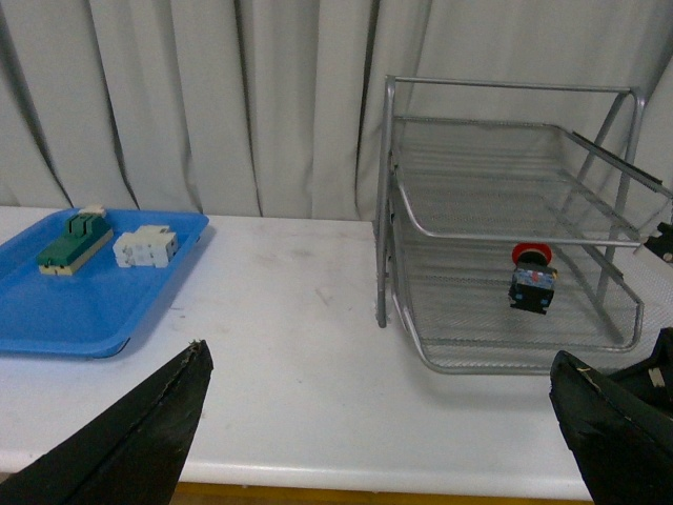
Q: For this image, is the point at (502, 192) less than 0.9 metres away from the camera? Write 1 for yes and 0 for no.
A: 1
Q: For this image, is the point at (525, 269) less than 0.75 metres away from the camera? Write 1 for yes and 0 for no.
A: 1
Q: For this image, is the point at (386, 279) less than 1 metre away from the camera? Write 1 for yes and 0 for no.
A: 1
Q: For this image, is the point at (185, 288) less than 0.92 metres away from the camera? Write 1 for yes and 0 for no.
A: 1
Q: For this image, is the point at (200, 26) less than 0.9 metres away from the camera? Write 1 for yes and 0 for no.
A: 1
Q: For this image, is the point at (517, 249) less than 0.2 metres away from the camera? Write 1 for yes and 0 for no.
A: 0
